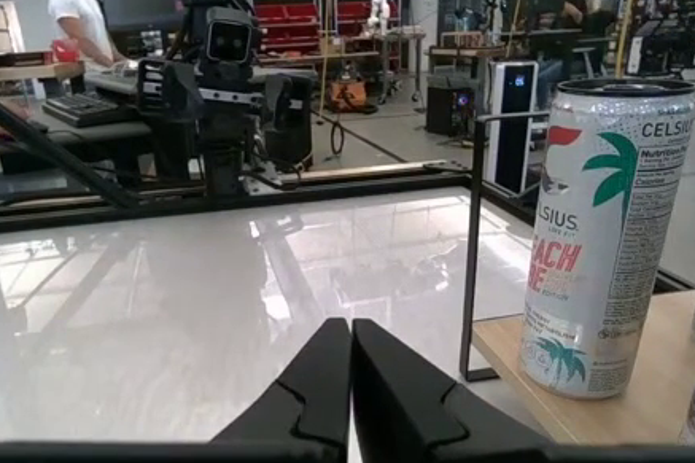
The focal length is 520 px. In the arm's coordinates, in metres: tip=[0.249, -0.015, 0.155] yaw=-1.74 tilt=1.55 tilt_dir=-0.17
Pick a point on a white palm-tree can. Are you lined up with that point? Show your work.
White palm-tree can: at (606, 234)
Going straight down, the gripper lands: below the picture
Gap right in the picture: about 0.132 m
Gap up in the picture: about 0.133 m
Picture right, in the arm's axes = (cos(yaw), sin(yaw)) = (cos(-1.74), sin(-1.74)) = (-0.168, -0.986)
Picture up, in the arm's axes = (-sin(yaw), cos(yaw)) = (0.986, -0.168)
Move = gap right * picture right + gap up * picture up = 0.132 * (-0.168, -0.986) + 0.133 * (0.986, -0.168) = (0.109, -0.152) m
New position = tip + move = (0.249, -0.015) + (0.109, -0.152) = (0.358, -0.167) m
Distance to move = sqrt(0.109^2 + (-0.152)^2) = 0.187 m
Lined up (within 0.02 m)? 0.187 >= 0.02, so no
